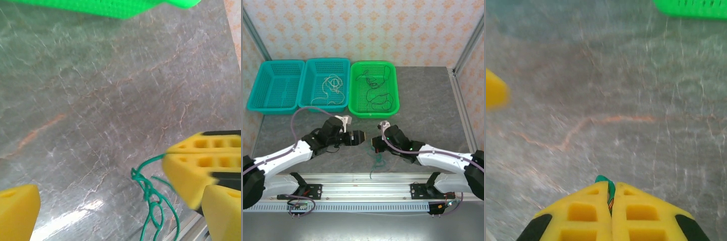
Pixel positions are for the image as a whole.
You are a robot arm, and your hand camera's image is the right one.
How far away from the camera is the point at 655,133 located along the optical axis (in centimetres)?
17.7

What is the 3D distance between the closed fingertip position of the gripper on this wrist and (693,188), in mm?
88

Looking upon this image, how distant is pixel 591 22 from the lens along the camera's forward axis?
264mm

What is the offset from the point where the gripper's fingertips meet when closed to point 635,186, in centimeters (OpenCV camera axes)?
(2.2, 2.3, 7.7)

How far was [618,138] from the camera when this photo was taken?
0.192 metres

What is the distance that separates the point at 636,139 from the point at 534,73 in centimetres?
18.5

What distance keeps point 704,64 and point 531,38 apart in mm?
265

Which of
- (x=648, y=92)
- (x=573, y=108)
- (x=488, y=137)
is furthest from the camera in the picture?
(x=488, y=137)

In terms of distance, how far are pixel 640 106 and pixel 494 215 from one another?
21.2cm

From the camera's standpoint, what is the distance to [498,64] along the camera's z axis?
0.336m

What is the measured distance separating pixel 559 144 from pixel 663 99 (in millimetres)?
122

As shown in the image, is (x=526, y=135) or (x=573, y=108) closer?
(x=573, y=108)

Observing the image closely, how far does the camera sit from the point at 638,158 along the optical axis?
0.177 m

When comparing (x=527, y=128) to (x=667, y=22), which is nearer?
(x=667, y=22)

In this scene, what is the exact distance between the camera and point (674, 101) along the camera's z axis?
0.585ft

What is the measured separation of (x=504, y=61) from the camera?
33.2 cm

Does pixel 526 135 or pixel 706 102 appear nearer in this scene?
pixel 706 102

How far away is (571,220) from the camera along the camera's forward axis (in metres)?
0.068

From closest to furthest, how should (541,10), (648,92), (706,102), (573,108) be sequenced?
1. (706,102)
2. (648,92)
3. (573,108)
4. (541,10)

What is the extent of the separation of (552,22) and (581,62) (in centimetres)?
11.0

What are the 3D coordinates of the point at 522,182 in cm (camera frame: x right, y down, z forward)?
(-9.7, 7.2, 23.0)

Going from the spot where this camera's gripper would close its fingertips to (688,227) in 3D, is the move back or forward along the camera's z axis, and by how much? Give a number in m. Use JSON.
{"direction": "back", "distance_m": 0.037}

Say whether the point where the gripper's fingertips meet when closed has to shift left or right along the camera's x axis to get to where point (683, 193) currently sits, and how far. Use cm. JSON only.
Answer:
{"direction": "right", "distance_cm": 5.8}

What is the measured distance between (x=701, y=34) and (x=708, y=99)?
6.9 centimetres

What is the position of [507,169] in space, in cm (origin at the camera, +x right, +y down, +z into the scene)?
(-12.4, 6.1, 24.8)

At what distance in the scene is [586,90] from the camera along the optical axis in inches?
9.07

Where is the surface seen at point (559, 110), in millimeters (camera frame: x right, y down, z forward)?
(-57, -13, 240)
